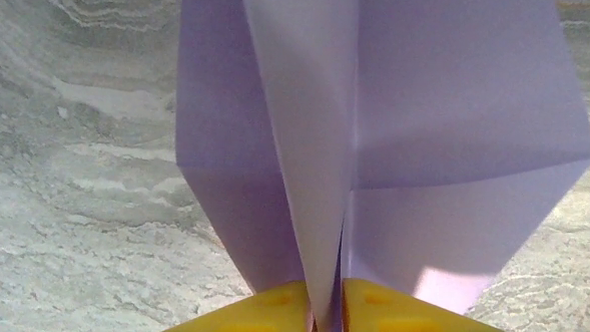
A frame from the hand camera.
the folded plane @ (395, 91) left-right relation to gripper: right
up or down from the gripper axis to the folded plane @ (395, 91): up
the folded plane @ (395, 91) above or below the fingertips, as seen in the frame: above
